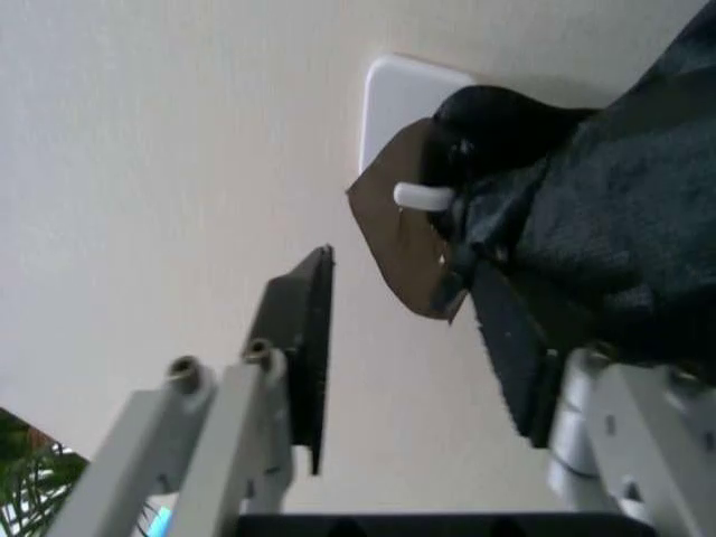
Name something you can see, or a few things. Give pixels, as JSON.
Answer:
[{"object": "white plate", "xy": [392, 101]}]

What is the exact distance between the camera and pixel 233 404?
74mm

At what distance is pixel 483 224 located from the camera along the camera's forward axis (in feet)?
0.421

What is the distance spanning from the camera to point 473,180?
135mm

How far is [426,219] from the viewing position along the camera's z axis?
0.490 feet

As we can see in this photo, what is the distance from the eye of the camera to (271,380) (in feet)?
0.280

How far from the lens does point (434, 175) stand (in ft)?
0.469
